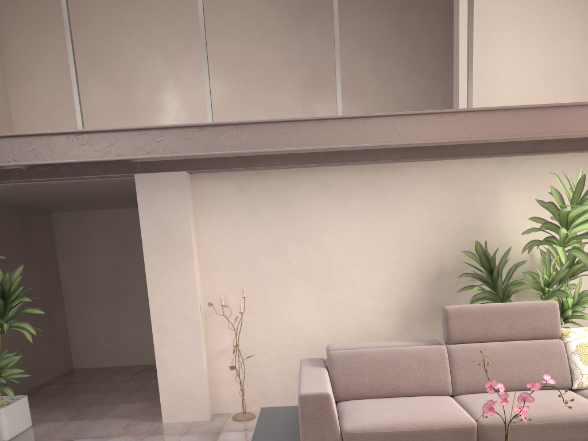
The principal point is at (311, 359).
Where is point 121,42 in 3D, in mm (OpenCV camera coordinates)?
(-2069, -3447, 5663)

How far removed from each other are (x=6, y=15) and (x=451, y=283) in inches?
218

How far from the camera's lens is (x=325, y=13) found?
5616 millimetres

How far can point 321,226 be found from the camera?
4299mm

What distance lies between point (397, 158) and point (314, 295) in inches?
50.6

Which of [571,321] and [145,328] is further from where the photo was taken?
[145,328]

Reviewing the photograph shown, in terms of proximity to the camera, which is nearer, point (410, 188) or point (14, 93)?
point (410, 188)

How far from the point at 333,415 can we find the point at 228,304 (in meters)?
1.89

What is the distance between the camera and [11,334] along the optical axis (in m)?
5.58

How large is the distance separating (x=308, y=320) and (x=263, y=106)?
9.41 ft

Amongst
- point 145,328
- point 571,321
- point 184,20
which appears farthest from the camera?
point 145,328

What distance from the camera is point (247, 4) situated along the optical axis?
5595 mm

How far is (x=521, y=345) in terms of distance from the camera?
11.5ft

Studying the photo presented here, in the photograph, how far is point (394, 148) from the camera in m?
4.16

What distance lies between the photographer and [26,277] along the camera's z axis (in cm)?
595

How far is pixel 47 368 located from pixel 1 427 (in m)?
2.31

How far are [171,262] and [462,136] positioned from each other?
2.35 meters

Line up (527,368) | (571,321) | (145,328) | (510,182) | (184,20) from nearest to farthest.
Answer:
(527,368) < (571,321) < (510,182) < (184,20) < (145,328)

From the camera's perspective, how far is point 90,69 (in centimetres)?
571

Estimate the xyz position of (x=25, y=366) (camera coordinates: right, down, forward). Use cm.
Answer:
(-320, 8, 583)

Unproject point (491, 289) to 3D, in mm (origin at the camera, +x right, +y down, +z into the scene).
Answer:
(1404, -551, 4069)

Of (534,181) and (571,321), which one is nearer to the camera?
(571,321)

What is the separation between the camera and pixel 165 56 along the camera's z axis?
569 cm
